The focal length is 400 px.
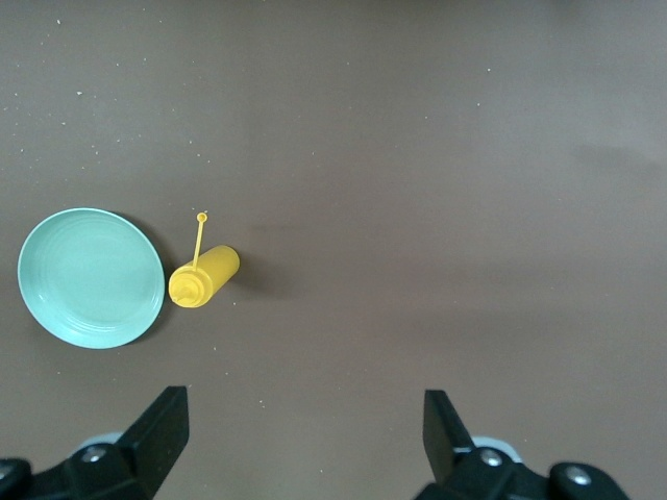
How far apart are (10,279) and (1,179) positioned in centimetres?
14.2

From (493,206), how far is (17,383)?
0.749m

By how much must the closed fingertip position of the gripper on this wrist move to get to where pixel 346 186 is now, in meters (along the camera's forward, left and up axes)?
(0.393, -0.025, 0.149)

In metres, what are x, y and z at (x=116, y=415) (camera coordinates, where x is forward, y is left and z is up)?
(0.612, 0.337, -0.250)

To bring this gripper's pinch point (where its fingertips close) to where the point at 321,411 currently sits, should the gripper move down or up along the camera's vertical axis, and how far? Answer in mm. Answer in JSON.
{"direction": "down", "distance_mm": 186}

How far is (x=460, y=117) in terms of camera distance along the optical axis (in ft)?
1.785

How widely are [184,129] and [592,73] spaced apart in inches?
21.81

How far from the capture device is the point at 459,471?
10.1 centimetres

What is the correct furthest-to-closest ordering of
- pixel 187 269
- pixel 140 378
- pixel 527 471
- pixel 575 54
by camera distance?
pixel 140 378 → pixel 575 54 → pixel 187 269 → pixel 527 471

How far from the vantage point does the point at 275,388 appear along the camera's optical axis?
1.994ft

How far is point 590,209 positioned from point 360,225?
1.078 ft

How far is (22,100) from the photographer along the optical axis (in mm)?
532

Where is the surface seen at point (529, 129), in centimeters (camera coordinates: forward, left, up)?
(54.8, -26.5, 16.7)

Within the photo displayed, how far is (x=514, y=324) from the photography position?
59.6 cm

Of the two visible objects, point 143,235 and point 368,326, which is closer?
point 143,235

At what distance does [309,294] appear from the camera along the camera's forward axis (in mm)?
582

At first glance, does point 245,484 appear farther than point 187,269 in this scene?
Yes

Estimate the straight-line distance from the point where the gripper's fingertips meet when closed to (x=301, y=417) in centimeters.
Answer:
49.5

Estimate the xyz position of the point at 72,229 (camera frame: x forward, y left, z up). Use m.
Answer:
(0.552, 0.364, 0.031)

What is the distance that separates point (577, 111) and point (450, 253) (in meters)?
0.257

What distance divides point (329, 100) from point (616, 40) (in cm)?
38.9

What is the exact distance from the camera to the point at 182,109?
0.537m

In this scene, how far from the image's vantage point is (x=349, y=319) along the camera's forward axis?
0.590 metres

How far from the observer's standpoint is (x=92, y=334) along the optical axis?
0.574 meters

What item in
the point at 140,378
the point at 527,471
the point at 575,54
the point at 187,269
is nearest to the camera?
the point at 527,471

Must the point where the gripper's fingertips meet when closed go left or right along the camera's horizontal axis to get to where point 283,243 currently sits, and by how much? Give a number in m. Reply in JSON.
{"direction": "left", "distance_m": 0.063}

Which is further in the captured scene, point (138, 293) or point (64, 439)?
point (64, 439)
